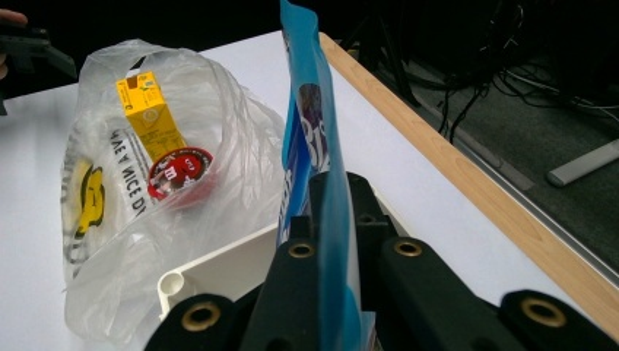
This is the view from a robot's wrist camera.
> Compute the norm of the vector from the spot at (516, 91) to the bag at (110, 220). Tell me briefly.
Close to 1805 millimetres.
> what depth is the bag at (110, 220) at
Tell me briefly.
345 millimetres.
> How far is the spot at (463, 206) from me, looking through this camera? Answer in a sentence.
The camera is 366 millimetres from the spot at (463, 206).
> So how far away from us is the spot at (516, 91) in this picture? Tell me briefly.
1565 millimetres from the camera.
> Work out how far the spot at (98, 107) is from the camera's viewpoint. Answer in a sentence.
I'd say 426 millimetres.
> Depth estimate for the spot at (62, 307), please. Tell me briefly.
Roughly 300 millimetres.
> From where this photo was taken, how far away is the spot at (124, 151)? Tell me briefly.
Close to 424 millimetres.
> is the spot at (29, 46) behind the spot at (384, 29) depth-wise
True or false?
False
